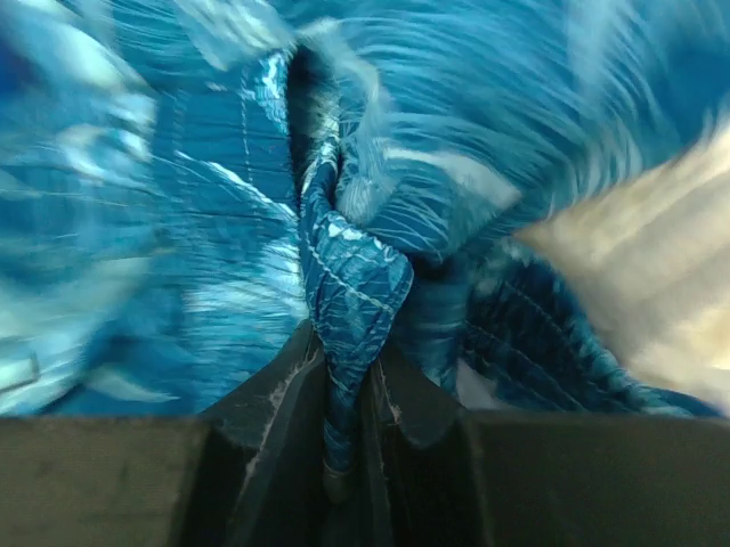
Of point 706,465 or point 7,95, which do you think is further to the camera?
point 7,95

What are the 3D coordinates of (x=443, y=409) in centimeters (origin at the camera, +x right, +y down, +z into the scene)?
(1.3, 2.2, 8.1)

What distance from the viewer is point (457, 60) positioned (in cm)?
13.8

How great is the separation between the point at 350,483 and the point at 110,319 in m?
0.107

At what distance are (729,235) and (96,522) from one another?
0.166 m

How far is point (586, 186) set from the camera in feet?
0.483

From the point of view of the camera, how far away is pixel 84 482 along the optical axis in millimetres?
31

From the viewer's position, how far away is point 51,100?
0.586 feet

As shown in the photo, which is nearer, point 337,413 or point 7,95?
point 337,413

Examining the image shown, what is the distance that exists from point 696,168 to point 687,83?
2.4 cm

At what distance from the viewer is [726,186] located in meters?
0.140

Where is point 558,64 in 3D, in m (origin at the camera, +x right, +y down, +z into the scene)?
(0.053, -0.058, 0.136)

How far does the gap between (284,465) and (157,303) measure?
0.420 ft

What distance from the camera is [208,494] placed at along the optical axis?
0.038 metres

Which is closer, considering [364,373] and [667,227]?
[364,373]

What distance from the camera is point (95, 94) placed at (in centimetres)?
17.4

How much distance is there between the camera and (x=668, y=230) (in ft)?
0.470
